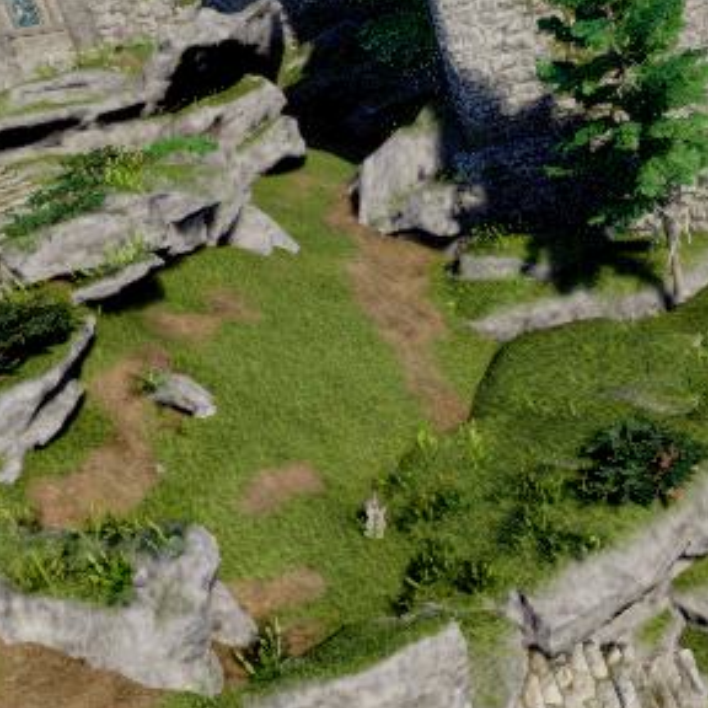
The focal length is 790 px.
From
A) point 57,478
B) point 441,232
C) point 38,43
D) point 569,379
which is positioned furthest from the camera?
point 38,43

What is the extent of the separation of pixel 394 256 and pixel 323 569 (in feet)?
36.8

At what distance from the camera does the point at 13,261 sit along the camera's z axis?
51.4 feet

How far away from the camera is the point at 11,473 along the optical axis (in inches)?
511

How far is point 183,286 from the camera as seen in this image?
18.4 m

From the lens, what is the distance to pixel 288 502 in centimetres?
1437

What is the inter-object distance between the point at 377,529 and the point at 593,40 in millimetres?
10796

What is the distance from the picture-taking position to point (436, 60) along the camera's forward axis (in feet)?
102

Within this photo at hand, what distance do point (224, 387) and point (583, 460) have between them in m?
7.18

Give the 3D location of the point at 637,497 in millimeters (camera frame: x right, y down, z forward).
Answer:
(5053, 2463, 13869)

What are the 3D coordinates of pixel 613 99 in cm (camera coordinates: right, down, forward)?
(624, -612, 1777)

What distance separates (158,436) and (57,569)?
11.7 feet

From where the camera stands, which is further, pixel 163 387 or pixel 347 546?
pixel 163 387

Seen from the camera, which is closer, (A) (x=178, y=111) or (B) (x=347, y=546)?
(B) (x=347, y=546)

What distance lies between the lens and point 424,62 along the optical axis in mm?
31255

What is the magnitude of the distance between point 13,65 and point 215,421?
1545 centimetres

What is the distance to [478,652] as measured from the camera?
12.5 metres

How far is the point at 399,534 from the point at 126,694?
17.8 ft

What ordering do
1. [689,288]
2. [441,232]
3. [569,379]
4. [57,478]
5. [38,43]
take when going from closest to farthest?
1. [57,478]
2. [569,379]
3. [689,288]
4. [441,232]
5. [38,43]

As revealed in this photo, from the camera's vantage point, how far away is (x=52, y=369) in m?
13.5

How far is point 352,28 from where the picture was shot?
33.6 meters

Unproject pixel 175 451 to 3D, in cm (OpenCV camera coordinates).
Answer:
(-310, 163, 1466)

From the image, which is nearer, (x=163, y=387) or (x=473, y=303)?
(x=163, y=387)
